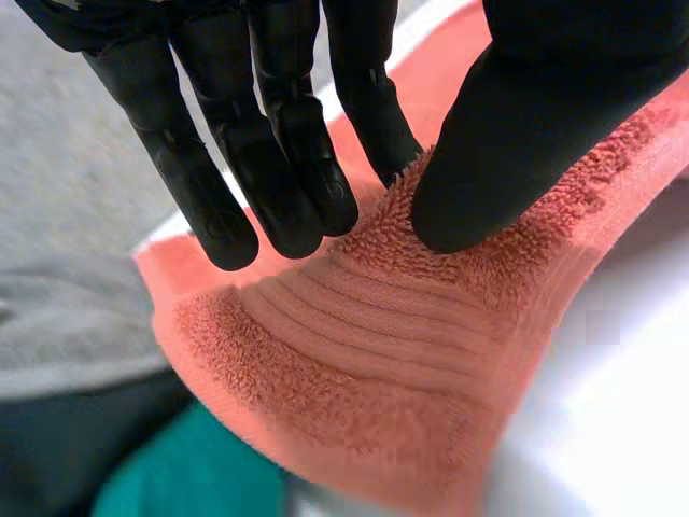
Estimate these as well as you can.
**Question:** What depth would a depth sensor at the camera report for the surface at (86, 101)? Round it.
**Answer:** 50 cm from the camera.

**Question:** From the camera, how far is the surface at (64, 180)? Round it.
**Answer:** Estimated at 51 cm.

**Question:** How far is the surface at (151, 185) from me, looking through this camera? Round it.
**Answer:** 57 cm or so.

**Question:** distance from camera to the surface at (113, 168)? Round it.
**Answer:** Approximately 54 cm.

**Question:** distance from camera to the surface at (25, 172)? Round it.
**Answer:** The surface at (25, 172) sits about 49 cm away.

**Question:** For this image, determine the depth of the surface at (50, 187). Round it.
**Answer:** 51 cm, roughly.

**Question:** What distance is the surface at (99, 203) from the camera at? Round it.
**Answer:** That's 54 cm.

